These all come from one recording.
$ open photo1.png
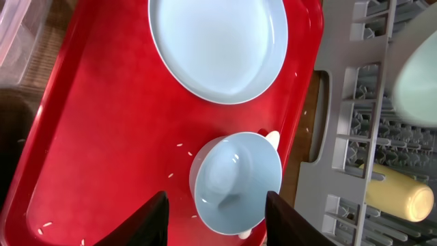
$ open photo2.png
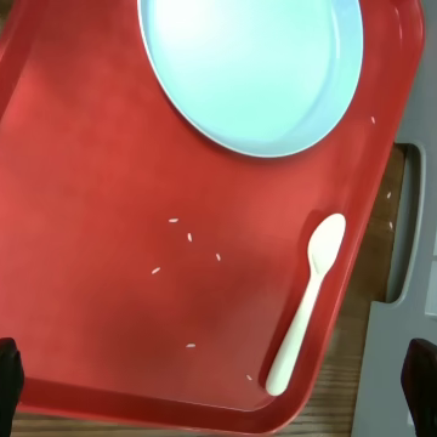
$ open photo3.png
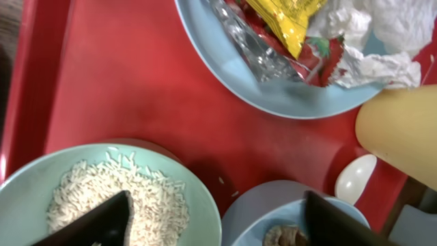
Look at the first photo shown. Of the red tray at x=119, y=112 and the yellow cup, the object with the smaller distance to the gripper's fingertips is the red tray.
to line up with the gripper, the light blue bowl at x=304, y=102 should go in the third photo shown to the left.
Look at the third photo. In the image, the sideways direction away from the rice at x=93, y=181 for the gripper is right.
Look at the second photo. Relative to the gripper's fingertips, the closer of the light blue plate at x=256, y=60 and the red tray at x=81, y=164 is the red tray.
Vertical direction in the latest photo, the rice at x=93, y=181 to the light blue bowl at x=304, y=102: up.
